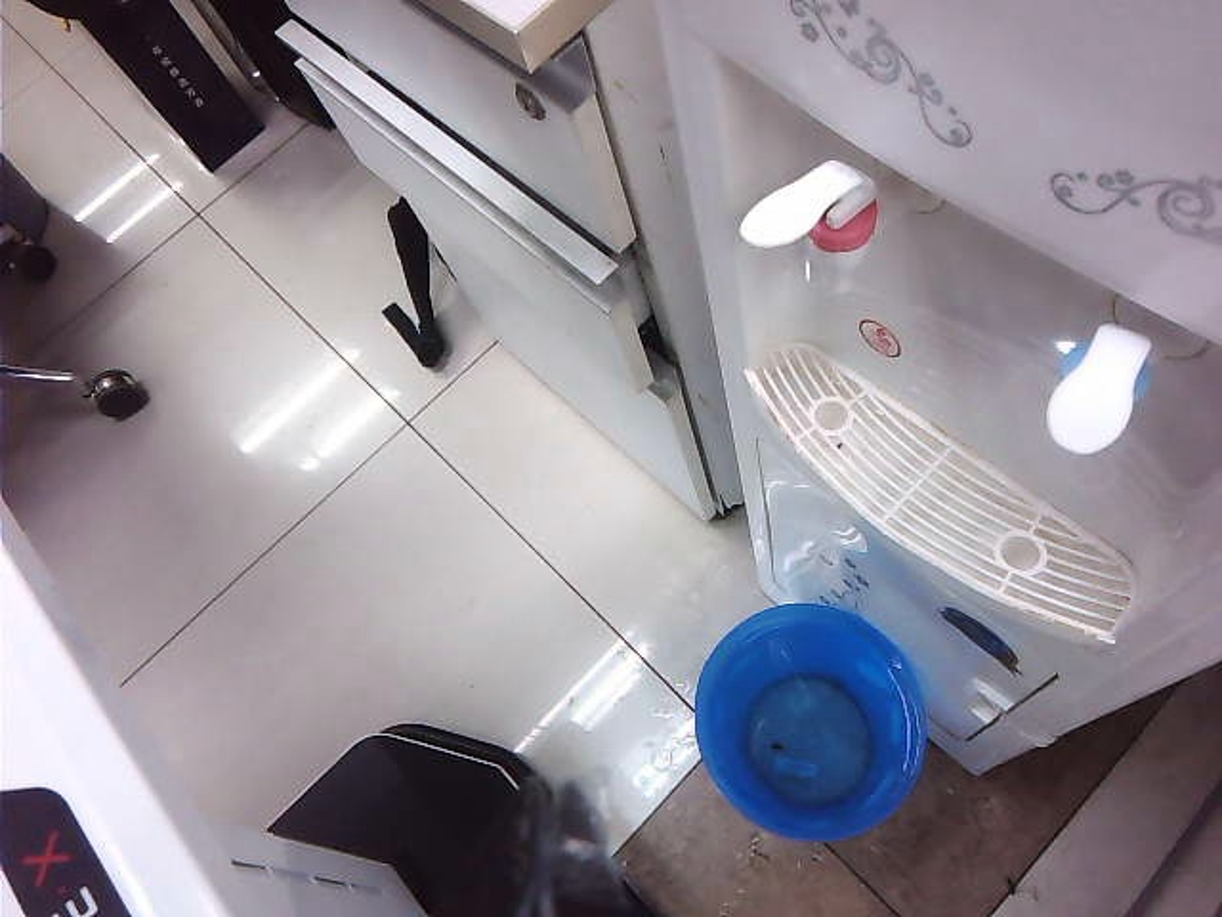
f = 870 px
Would carrying the blue bucket @ [808, 698] to the white drip tray @ [902, 472] move it farther from the camera or closer to the camera?
Closer.

Does the blue bucket @ [808, 698] need moving right or left to be centred horizontally in the frame?
Left.

Would the blue bucket @ [808, 698] be narrow enough to fit between fingers spread 0.1 m apart? Yes or no?
No.

what sideways direction should the white drip tray @ [902, 472] move in to be centred in the image horizontally?
Left.

Is the white drip tray @ [902, 472] too wide for the robot's fingers, which open to 0.12 m? Yes or no?
No.

In screen terms, is the white drip tray @ [902, 472] up or down from the blue bucket @ [808, 698]?
Up.

